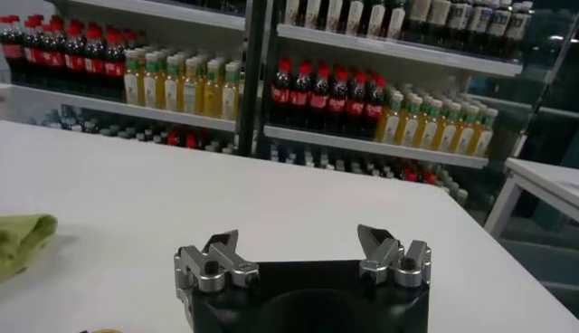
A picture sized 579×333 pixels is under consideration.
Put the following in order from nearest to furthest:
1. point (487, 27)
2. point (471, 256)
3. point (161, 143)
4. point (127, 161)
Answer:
point (471, 256)
point (127, 161)
point (487, 27)
point (161, 143)

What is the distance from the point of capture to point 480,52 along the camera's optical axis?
1062 mm

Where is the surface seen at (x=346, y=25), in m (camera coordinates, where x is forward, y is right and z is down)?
(1.043, 0.188, -0.501)

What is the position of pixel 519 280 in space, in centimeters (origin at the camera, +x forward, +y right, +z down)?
(40.2, 31.1, 15.4)

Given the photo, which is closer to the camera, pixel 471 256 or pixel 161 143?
pixel 471 256

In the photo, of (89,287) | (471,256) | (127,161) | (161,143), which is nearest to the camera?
(89,287)

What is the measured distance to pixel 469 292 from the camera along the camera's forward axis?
36.5cm

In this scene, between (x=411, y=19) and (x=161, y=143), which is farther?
(x=161, y=143)

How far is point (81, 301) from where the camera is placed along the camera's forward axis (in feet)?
0.886

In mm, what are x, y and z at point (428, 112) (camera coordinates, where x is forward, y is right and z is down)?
(1120, 514, -209)

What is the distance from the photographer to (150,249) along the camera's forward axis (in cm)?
34.7

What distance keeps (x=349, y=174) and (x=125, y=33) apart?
3.434 feet

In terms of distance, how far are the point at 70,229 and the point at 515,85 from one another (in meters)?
1.354

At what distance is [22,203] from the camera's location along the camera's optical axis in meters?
0.385

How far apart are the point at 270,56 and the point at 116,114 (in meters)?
0.799

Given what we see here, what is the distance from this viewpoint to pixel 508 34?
1027 mm

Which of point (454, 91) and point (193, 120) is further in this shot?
point (454, 91)

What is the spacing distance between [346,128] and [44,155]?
91.8 centimetres

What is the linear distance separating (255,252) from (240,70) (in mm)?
902

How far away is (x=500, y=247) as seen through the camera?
468 mm

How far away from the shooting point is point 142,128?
1334 millimetres

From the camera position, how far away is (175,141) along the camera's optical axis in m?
1.178

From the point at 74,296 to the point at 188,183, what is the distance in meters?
0.253
